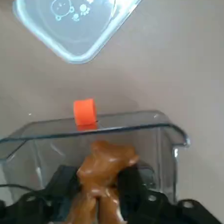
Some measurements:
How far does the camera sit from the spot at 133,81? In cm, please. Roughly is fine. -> approximately 25 cm
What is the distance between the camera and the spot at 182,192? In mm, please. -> approximately 295 mm
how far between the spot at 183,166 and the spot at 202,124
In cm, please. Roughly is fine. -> approximately 7 cm
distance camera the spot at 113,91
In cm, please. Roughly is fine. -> approximately 25 cm
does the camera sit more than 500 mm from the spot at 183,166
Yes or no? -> no
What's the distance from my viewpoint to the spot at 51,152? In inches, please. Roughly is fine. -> approximately 11 in
